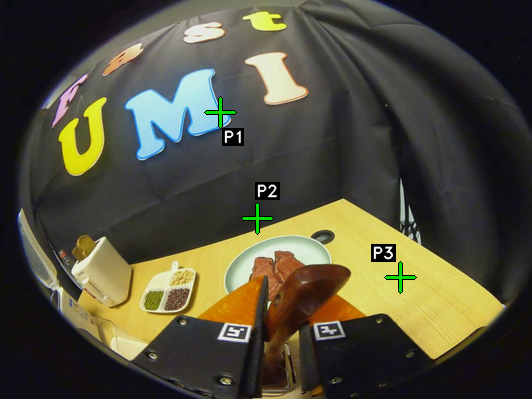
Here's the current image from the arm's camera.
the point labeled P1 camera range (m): 0.480
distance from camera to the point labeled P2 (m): 0.589
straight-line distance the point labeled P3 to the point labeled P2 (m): 0.469
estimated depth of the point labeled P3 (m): 0.179
